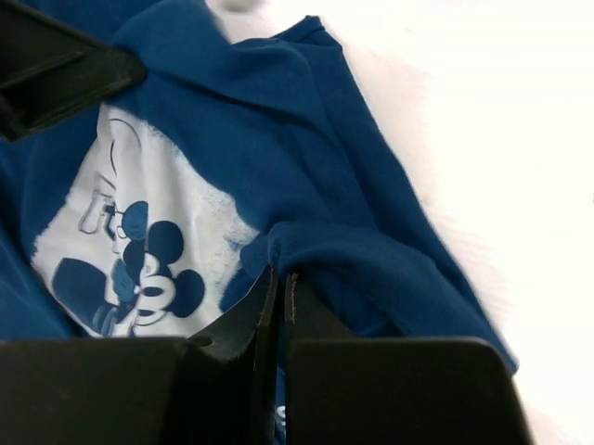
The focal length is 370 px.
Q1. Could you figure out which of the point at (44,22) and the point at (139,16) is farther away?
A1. the point at (139,16)

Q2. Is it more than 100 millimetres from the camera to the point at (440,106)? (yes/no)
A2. yes

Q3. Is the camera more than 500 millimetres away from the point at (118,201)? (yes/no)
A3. no

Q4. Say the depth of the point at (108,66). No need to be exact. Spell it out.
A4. two hundred seven millimetres

